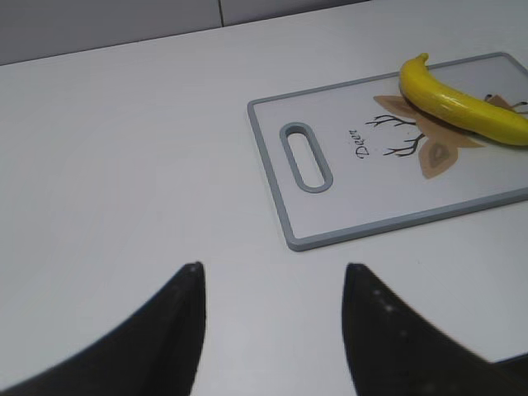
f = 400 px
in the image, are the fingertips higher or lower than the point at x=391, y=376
higher

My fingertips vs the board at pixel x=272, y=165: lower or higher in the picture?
lower

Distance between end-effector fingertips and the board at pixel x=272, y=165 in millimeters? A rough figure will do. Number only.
331

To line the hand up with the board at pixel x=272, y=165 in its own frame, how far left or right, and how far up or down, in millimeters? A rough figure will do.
3 right / 63 down

